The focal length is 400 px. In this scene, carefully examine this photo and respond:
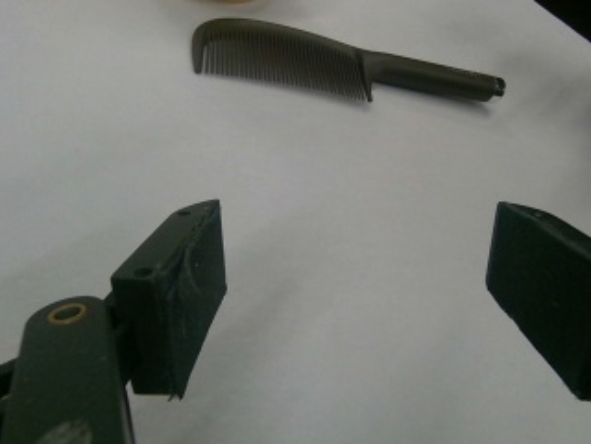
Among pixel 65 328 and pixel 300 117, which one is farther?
pixel 300 117

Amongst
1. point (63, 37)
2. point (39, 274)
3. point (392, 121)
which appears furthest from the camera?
point (392, 121)

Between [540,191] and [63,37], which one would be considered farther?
[540,191]

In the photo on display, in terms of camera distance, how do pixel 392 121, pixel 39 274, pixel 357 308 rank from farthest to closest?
pixel 392 121 → pixel 357 308 → pixel 39 274

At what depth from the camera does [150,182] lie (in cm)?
17.3

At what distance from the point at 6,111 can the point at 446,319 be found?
210 millimetres

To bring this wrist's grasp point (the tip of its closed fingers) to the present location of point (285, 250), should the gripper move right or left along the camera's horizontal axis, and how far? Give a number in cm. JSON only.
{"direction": "left", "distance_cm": 2.0}

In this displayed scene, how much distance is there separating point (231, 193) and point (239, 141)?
3.3 cm

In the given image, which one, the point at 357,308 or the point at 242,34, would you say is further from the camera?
the point at 242,34

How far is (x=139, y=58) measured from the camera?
8.27 inches

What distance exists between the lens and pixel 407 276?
191mm

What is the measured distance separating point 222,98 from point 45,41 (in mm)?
85

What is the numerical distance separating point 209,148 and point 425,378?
0.464ft

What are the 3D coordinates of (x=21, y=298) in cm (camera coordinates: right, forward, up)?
(-8.9, 13.4, -2.5)

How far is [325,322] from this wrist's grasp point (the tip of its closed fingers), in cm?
6.7

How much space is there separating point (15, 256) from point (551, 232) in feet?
0.53

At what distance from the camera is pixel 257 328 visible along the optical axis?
15.4cm

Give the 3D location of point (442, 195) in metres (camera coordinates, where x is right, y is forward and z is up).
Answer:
(0.087, 0.232, 0.016)

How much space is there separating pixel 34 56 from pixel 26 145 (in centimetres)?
5.3

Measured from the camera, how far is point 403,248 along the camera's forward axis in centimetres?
20.0

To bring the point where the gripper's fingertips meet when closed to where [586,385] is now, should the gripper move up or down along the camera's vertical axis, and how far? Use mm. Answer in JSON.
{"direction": "down", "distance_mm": 29}

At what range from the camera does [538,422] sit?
0.565 ft

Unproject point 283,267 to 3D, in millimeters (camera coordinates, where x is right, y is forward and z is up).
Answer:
(-5, 172, -19)

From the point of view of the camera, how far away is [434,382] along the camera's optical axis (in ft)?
0.55

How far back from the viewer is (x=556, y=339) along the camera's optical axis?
0.265 feet

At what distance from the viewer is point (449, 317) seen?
0.19 m

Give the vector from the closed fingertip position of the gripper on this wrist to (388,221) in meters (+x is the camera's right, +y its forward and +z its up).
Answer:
(0.033, 0.095, 0.002)
